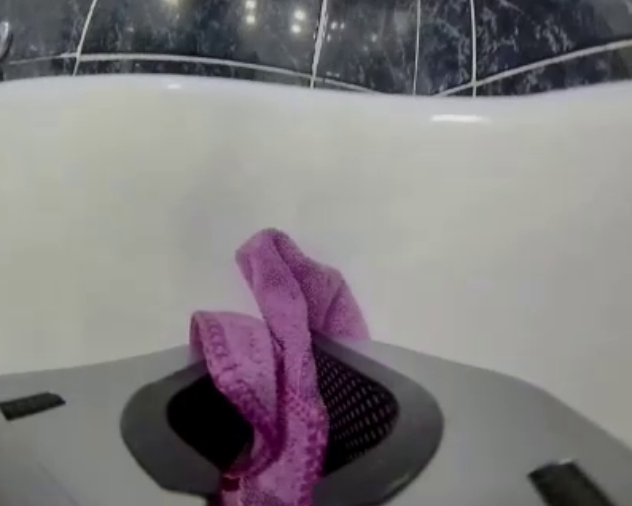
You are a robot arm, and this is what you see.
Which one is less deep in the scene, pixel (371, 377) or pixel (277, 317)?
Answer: Pixel (371, 377).
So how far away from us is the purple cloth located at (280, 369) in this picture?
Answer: 9.1 cm.
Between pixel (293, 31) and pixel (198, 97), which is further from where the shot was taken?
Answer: Pixel (293, 31).
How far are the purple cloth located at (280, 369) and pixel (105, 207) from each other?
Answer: 12.7 cm.
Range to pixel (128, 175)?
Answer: 10.4 cm.
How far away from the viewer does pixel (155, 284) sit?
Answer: 11.8 cm.
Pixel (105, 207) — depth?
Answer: 10.6 cm.
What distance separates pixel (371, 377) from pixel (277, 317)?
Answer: 4.5 cm.
